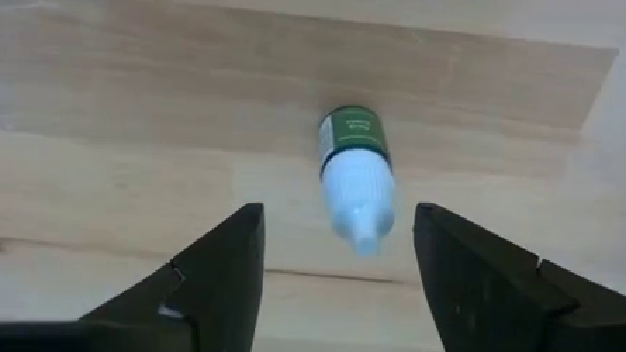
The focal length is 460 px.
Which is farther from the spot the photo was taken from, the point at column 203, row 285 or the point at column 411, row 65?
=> point at column 411, row 65
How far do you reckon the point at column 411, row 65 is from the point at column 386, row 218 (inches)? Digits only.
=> 1.7
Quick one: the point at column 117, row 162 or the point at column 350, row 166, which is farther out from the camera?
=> point at column 117, row 162
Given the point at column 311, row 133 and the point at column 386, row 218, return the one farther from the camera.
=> point at column 311, row 133
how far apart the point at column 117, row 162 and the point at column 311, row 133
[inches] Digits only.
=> 2.4
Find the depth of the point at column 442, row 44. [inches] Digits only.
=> 4.8
